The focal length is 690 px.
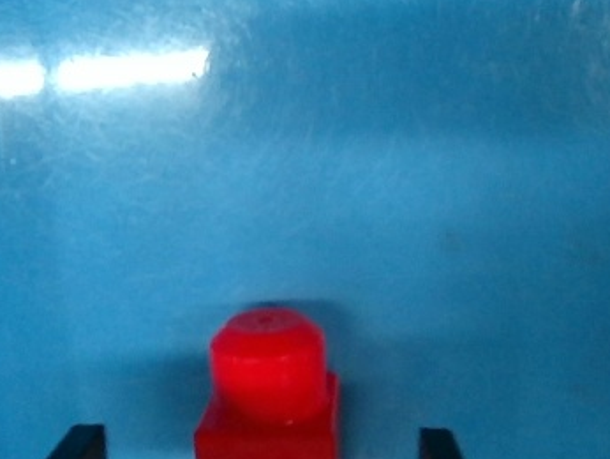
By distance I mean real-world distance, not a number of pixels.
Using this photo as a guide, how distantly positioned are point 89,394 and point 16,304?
0.030m

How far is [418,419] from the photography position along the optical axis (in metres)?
0.176

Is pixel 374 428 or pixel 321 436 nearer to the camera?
pixel 321 436

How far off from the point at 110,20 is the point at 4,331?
0.085m

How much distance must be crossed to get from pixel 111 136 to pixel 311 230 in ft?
0.174

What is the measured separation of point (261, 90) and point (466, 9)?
50 millimetres

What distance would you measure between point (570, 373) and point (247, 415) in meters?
0.082

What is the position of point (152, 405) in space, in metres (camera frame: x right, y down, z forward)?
(-0.040, 0.046, 0.181)

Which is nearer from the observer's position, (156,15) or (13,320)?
(156,15)

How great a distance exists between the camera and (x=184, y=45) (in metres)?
0.158

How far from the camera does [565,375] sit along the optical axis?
0.170m

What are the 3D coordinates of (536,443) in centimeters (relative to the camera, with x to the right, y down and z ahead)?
(6.0, 5.5, 17.6)

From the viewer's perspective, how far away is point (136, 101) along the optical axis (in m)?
0.162

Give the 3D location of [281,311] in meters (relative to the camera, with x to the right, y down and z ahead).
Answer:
(-0.006, 0.019, 0.163)

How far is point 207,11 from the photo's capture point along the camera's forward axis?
0.512 ft

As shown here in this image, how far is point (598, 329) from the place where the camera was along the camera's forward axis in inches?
6.58

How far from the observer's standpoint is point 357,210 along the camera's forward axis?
0.540 feet

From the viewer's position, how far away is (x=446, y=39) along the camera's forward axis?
0.154 m

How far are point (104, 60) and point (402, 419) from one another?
116mm

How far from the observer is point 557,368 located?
0.170 meters

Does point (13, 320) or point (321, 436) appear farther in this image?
point (13, 320)
